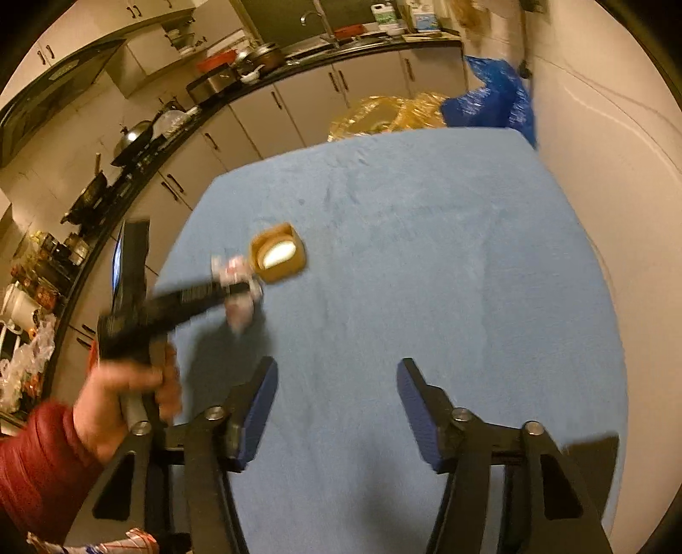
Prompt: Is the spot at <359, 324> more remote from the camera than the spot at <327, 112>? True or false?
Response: False

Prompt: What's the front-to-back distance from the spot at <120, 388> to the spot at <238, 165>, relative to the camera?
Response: 4.3ft

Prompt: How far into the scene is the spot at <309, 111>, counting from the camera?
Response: 4.3ft

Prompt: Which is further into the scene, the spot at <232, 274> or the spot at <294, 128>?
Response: The spot at <294, 128>

